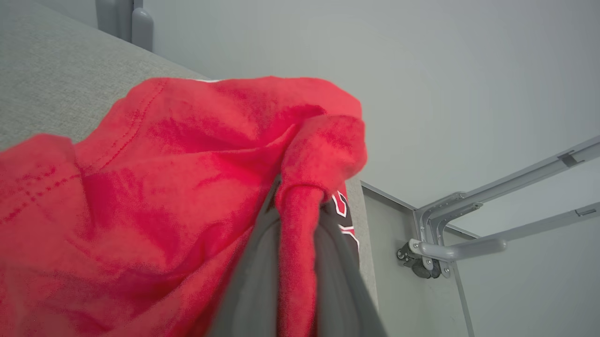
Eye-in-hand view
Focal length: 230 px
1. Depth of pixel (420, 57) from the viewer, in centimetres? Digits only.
46.7
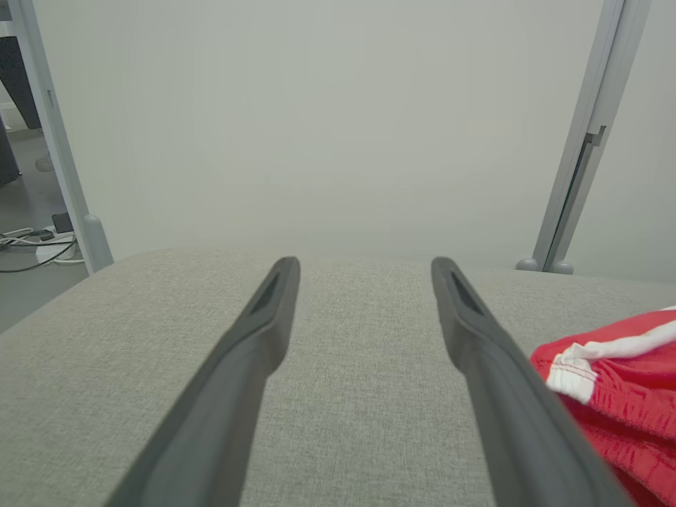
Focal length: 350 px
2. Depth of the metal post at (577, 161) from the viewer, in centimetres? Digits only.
58.1
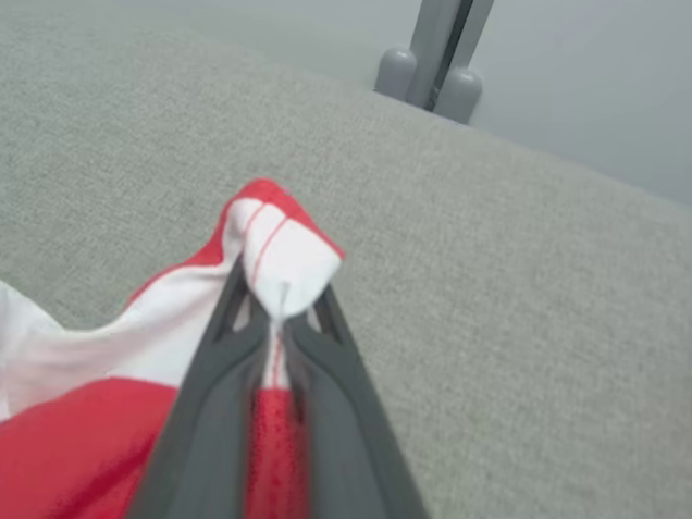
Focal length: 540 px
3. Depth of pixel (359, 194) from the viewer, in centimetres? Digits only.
25.0
